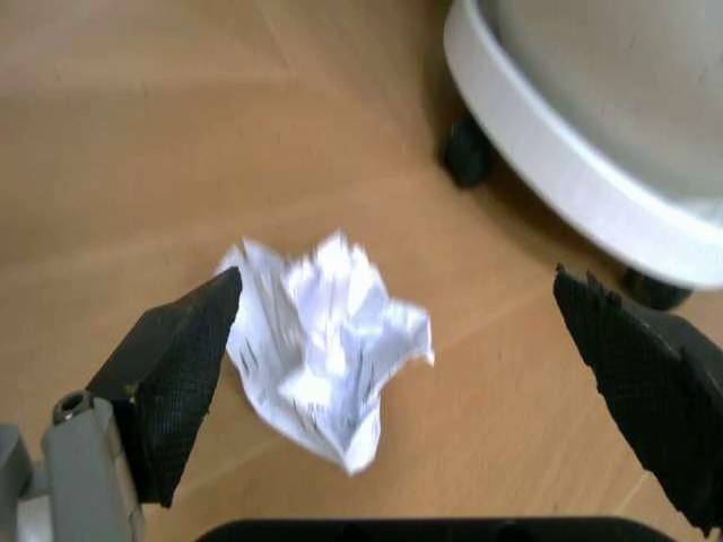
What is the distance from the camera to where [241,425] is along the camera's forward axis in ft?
0.730

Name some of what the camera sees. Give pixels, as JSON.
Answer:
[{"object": "crumpled white paper wad", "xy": [322, 340]}]

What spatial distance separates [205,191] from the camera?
0.291 meters

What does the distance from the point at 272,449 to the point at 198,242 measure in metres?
0.128

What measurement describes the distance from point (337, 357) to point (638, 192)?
0.881ft

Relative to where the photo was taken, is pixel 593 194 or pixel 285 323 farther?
pixel 593 194

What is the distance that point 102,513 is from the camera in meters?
0.056

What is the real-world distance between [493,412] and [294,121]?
0.879 ft

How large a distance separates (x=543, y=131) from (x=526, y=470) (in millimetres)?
208

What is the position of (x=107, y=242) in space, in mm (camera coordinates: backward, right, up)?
(-249, -174, 17)

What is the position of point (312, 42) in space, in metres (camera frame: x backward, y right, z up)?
(-0.435, -0.057, 0.208)

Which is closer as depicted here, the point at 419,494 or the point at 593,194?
the point at 419,494

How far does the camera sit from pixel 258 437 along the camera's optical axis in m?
0.222

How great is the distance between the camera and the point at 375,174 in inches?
14.15

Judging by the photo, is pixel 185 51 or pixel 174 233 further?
pixel 185 51

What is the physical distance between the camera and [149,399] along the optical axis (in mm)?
73

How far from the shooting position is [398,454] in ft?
0.796

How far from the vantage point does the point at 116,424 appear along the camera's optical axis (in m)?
0.070
